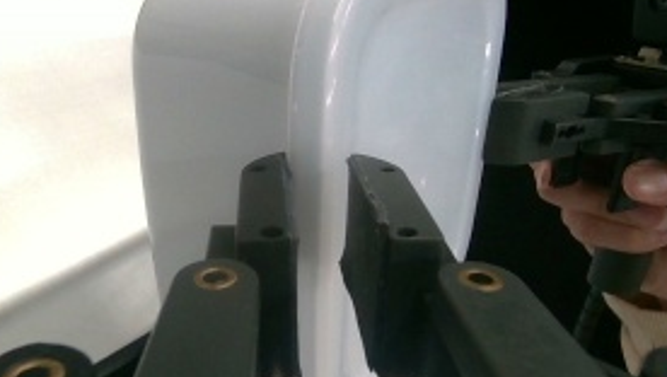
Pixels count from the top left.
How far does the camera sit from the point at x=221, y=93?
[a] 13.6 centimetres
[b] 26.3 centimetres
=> [a]
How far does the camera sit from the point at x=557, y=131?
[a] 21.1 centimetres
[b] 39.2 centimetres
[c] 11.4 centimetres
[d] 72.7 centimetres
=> [a]
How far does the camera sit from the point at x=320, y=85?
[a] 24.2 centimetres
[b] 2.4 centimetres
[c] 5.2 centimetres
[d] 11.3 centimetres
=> [d]
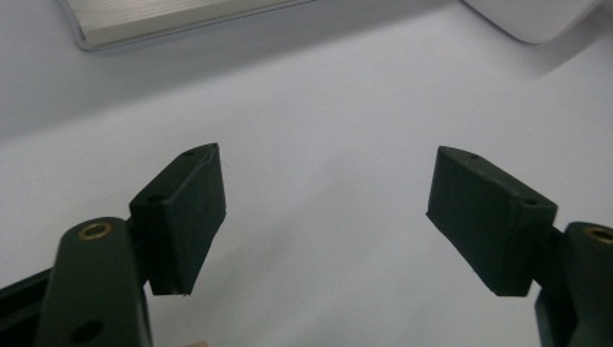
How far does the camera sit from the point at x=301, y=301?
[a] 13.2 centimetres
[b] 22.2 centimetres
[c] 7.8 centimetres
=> [a]
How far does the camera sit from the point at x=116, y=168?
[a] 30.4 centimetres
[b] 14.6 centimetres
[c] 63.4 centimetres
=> [b]
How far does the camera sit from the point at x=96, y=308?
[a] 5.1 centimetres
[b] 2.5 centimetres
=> [a]
